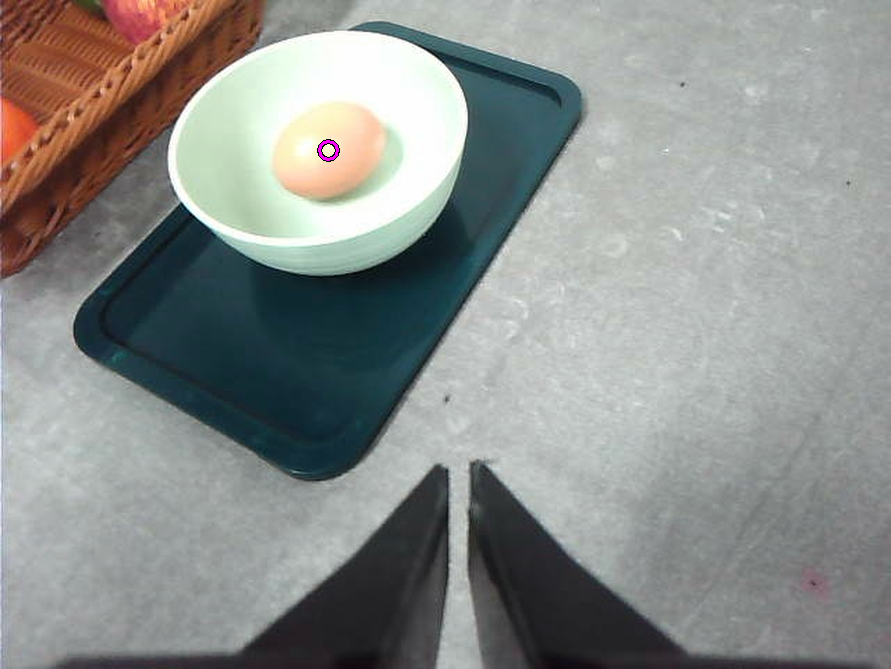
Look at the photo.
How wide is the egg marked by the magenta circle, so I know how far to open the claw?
Best guess: 5.7 centimetres.

